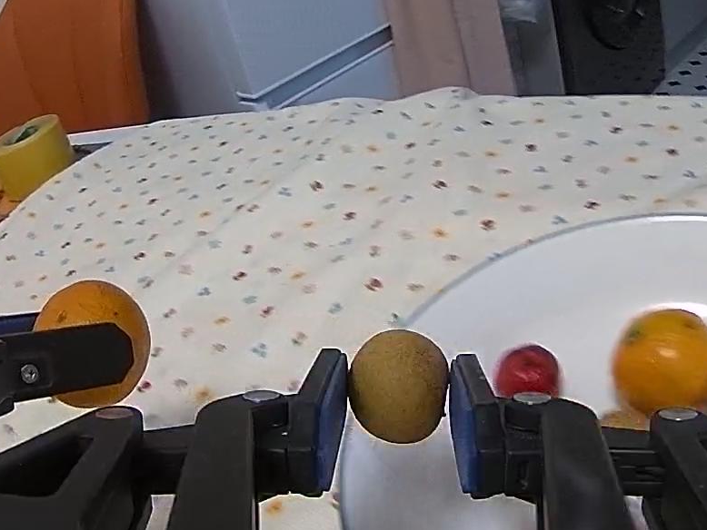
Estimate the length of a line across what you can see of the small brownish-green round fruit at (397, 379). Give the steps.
Actual size ≈ 2.3 cm
Edge pixels: (389, 442), (404, 330)
Apparent size = √((404 - 389)² + (442 - 330)²) = 113 px
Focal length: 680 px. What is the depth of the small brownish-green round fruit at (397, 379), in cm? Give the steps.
Distance = focal length · actual size / apparent size = 680 · 2.3 / 113 = 13.8 cm
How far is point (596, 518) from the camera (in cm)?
6.5
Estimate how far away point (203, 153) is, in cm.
52.5
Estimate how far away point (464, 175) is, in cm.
40.0
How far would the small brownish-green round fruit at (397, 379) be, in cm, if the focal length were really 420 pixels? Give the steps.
Distance = focal length · actual size / apparent size = 420 · 2.3 / 113 = 8.5 cm
